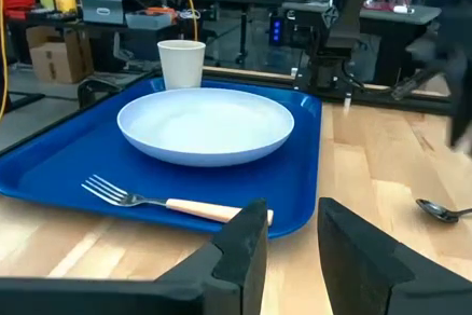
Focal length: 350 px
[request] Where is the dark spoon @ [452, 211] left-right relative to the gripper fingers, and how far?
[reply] Roughly 20.1 centimeters right for the dark spoon @ [452, 211].
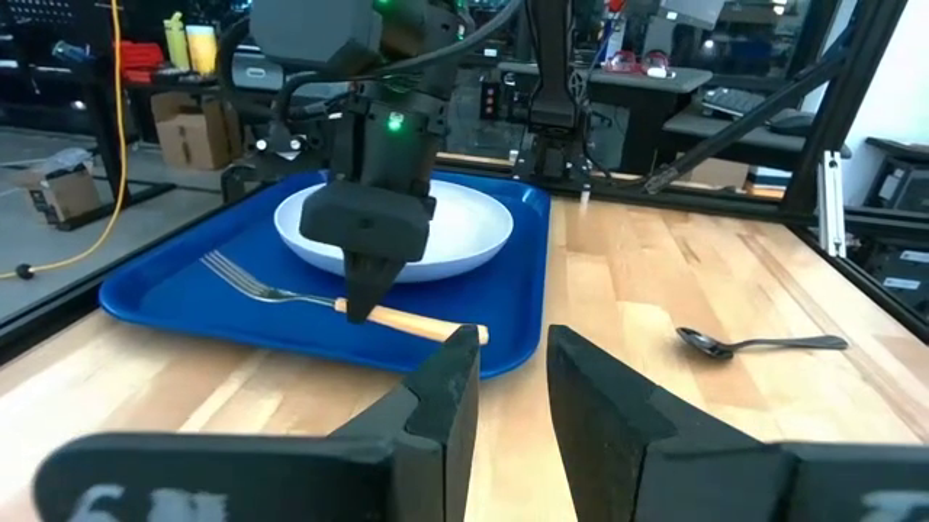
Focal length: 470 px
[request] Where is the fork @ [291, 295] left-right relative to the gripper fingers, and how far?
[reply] Roughly 16.9 centimeters left for the fork @ [291, 295].
